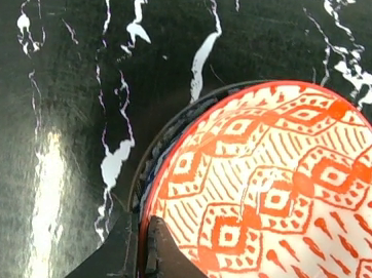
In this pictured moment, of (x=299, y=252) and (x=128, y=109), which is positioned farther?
(x=128, y=109)

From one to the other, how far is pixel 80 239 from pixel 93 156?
1.86 inches

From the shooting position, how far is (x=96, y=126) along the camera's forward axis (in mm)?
210

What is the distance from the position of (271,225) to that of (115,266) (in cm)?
11.4

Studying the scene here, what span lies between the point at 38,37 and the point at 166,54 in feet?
0.217

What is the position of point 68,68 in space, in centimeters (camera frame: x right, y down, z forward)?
(-6.1, -3.6, 20.5)

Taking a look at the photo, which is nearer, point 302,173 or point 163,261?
point 163,261

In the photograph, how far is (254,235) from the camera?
19.0cm

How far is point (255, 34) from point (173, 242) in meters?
0.147

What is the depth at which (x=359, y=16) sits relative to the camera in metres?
0.234

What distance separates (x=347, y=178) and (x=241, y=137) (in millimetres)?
50

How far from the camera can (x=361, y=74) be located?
0.238 meters

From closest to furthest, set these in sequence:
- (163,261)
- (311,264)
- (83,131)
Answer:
(163,261) → (311,264) → (83,131)

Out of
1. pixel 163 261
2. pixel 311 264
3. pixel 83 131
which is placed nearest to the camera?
pixel 163 261

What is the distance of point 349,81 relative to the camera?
0.778 feet

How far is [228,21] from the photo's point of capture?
0.720 feet

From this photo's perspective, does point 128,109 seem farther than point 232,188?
Yes

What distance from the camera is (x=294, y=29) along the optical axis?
22.7 centimetres

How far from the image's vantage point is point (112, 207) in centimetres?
21.7

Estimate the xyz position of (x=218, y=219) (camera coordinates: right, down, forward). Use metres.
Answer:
(0.015, 0.037, 0.186)

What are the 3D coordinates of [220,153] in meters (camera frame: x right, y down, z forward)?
(0.015, 0.007, 0.180)

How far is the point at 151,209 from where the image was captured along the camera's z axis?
13.1cm

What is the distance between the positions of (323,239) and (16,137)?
0.159 m
